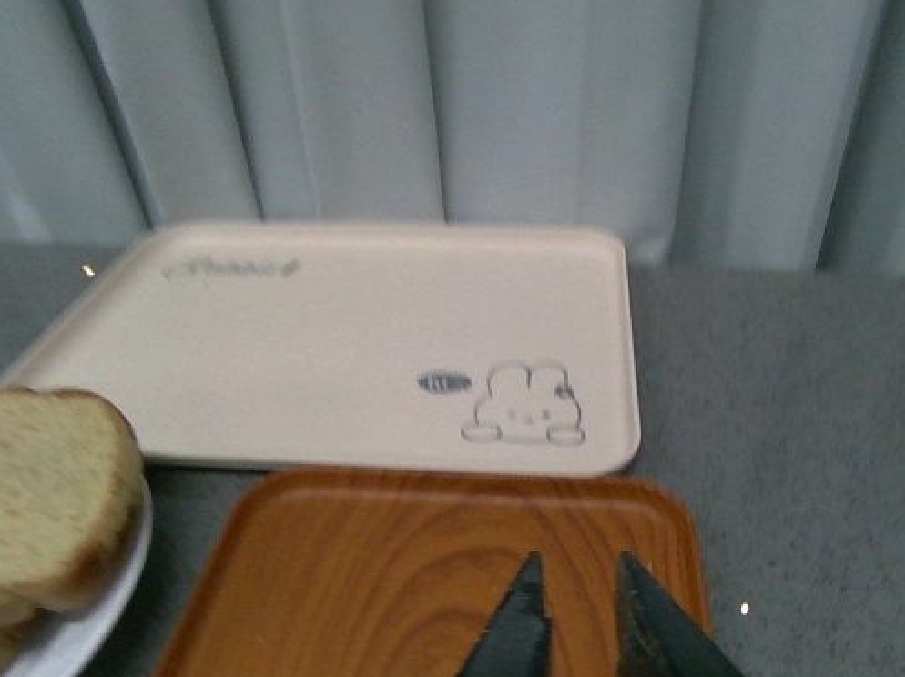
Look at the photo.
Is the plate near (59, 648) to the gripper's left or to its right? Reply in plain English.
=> Relative to the end effector, the plate near (59, 648) falls on the left.
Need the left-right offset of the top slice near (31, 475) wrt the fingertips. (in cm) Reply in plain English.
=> Measured left/right from the fingertips, the top slice near (31, 475) sits 20.0 cm left.
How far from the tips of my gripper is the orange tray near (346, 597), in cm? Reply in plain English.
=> Distance from the claw tips to the orange tray near (346, 597) is estimated at 24.5 cm.
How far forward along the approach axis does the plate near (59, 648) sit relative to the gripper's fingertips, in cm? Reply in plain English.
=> The forward offset of the plate near (59, 648) from the gripper's fingertips along the gripper's pointing direction is 11.9 cm.
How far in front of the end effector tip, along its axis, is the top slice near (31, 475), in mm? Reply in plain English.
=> In the gripper's forward direction, the gap from the tips to the top slice near (31, 475) measures 163 mm.
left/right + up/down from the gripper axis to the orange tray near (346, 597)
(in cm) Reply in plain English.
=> The alignment correction needed for the orange tray near (346, 597) in the tool frame is 7.9 cm left and 16.7 cm down.
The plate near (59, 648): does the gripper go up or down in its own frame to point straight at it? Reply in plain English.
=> For pointing at the plate near (59, 648), the required vertical shift in the gripper frame is down.
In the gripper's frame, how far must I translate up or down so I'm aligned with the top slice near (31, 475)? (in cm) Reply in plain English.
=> The TCP, moving up or down in the tool frame to center on the top slice near (31, 475), needs to go 10.1 cm down.
